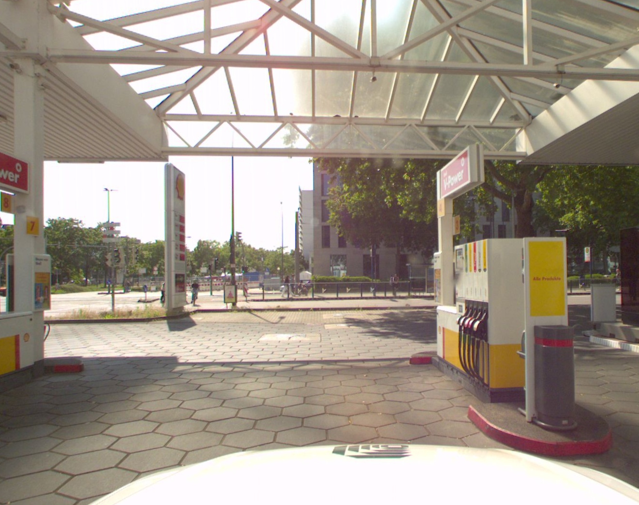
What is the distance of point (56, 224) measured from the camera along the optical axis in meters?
83.4

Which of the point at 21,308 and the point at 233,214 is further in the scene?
the point at 233,214

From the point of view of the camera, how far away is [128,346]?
10.8 m

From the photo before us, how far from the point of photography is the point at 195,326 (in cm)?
1514

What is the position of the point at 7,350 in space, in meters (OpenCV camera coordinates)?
(-4.21, 1.34, 6.80)

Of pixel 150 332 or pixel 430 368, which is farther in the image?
pixel 150 332

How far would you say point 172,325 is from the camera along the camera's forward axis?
1554 centimetres

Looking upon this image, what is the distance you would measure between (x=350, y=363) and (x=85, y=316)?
41.1ft

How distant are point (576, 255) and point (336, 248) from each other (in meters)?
35.3

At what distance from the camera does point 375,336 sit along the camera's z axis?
1198 cm

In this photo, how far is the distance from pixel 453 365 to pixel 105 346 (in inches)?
314

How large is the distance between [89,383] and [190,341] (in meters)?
4.35

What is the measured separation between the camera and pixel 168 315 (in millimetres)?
17438

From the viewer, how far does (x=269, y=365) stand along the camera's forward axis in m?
8.20

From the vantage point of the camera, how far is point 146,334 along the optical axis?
42.9 ft

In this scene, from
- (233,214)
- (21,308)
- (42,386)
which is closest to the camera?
(42,386)

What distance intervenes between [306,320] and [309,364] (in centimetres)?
905

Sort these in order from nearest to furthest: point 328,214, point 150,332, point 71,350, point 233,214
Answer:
point 71,350, point 150,332, point 233,214, point 328,214

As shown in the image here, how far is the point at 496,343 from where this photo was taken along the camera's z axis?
512cm

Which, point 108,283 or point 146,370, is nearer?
point 146,370

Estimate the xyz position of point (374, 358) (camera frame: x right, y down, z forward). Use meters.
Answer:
(1.08, 1.97, 8.65)

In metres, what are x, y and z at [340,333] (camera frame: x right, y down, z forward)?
(0.65, 2.24, 12.88)

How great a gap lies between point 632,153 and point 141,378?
13.8m
